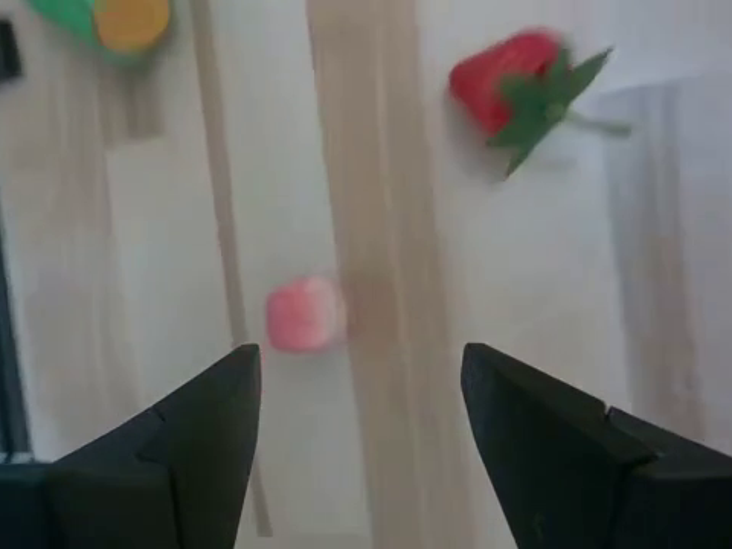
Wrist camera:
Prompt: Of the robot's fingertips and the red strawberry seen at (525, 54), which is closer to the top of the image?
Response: the red strawberry seen at (525, 54)

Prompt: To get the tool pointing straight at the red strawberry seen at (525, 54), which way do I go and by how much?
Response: 4.8 cm right; 6.6 cm up

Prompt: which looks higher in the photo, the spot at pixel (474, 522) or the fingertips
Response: the fingertips

